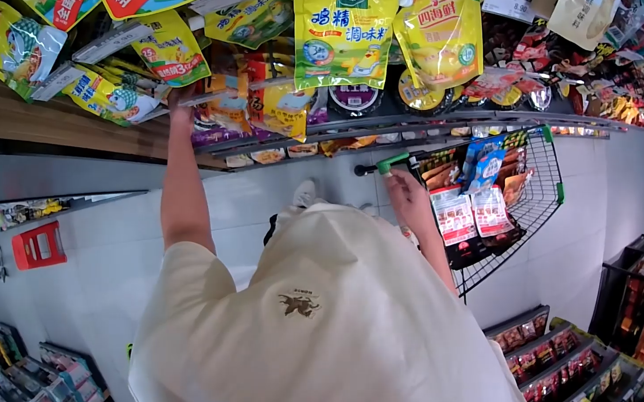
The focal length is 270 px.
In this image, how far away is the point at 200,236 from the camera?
1.355 feet

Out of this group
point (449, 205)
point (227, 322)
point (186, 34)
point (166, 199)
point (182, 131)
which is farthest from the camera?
point (449, 205)

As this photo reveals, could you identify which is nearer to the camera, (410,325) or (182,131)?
(410,325)

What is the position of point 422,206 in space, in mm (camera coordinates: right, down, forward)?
(192, 10, 496)

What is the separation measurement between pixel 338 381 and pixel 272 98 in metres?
0.540

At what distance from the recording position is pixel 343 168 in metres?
1.680

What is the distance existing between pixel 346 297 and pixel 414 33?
1.305ft

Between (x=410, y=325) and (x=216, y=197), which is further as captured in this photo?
(x=216, y=197)

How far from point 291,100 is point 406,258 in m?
0.398

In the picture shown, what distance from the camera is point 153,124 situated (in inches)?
25.71

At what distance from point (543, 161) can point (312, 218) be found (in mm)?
1236

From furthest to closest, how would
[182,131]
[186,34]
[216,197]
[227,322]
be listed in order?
[216,197], [182,131], [186,34], [227,322]

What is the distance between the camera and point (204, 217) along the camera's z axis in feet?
1.481

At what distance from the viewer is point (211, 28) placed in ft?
0.981

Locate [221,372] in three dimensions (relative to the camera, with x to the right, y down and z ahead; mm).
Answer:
(-70, 119, 152)

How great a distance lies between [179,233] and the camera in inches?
15.88

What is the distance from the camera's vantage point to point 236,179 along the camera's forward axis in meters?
1.620

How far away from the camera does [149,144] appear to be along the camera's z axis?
666mm

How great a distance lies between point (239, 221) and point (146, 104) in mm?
1335

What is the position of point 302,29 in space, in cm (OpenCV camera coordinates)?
(-2.5, -22.2, 30.0)

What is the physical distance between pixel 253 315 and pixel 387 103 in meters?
0.887

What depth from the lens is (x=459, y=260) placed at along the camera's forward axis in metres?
0.928
